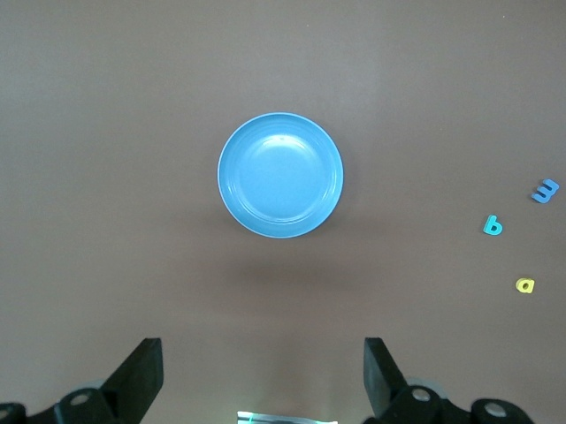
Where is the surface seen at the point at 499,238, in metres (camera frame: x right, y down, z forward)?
(0.357, 0.039, 0.569)

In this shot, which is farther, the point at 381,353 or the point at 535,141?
the point at 535,141

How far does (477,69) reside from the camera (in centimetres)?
51.4

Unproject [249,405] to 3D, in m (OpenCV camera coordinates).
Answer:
(-0.070, 0.370, 0.661)

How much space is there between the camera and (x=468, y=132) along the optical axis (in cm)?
53.4

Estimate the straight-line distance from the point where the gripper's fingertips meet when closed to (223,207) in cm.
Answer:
43.1

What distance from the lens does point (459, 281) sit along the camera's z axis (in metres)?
0.59

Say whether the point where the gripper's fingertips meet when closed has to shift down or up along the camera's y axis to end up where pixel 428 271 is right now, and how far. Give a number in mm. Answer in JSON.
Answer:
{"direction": "down", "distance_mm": 34}

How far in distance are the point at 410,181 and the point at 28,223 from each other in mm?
662

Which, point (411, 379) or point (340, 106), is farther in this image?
point (411, 379)

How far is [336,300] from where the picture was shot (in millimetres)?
605

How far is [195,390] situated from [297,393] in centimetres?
19.7

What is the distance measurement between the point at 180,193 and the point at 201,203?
0.04m

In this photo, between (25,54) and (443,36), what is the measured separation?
648mm

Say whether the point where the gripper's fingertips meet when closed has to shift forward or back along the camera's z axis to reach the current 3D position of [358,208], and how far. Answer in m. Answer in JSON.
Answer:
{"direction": "forward", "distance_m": 0.404}

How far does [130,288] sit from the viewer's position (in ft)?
2.03

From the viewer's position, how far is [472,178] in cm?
54.9

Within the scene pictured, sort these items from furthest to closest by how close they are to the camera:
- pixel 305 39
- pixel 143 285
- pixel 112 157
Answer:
1. pixel 143 285
2. pixel 112 157
3. pixel 305 39

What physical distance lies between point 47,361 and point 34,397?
90mm

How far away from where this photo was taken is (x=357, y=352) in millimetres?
625

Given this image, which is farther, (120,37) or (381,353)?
(120,37)

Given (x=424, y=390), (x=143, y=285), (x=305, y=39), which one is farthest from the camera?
(x=143, y=285)

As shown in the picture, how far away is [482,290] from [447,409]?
0.57 m

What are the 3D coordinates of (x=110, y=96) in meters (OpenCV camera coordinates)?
(-0.282, -0.192, 0.546)

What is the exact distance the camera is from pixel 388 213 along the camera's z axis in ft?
1.86

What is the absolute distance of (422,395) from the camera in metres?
0.10

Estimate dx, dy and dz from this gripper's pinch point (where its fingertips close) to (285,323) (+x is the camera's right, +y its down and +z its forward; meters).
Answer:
(0.009, 0.133, 0.455)
